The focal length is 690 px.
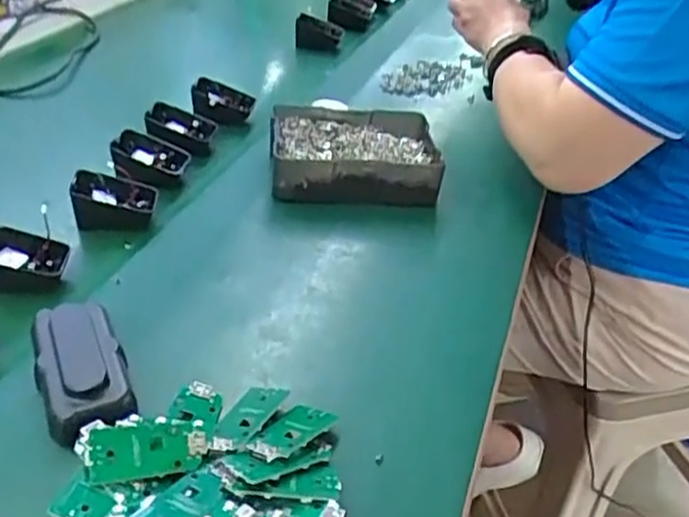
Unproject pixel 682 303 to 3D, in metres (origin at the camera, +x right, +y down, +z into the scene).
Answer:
(0.358, 0.047, 0.732)

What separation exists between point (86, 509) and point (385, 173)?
0.391 m

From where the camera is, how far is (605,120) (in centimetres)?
63.0

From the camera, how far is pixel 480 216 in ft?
2.228

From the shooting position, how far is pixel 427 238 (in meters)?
0.616

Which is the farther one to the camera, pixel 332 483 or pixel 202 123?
pixel 202 123

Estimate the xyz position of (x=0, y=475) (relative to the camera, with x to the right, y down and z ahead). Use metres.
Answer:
(-0.191, 0.120, 0.384)

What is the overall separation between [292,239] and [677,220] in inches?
15.65

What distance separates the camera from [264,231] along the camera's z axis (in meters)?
0.600

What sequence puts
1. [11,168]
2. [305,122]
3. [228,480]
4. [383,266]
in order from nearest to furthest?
1. [228,480]
2. [383,266]
3. [305,122]
4. [11,168]

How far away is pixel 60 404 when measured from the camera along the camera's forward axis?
40.4 centimetres

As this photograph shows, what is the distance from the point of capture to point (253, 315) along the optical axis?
1.664 ft

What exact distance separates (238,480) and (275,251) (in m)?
0.245

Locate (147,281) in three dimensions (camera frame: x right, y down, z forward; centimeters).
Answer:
(-15.1, 1.7, 52.9)

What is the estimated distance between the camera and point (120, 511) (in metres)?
0.358

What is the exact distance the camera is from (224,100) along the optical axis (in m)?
0.782

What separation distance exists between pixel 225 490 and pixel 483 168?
49.4 cm

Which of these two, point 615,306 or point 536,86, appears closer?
point 536,86

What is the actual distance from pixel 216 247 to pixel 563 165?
1.088 feet

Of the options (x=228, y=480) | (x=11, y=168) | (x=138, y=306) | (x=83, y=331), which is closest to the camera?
(x=228, y=480)

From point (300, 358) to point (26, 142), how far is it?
604 mm

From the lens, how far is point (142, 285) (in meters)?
0.525

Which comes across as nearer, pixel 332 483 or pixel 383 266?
pixel 332 483
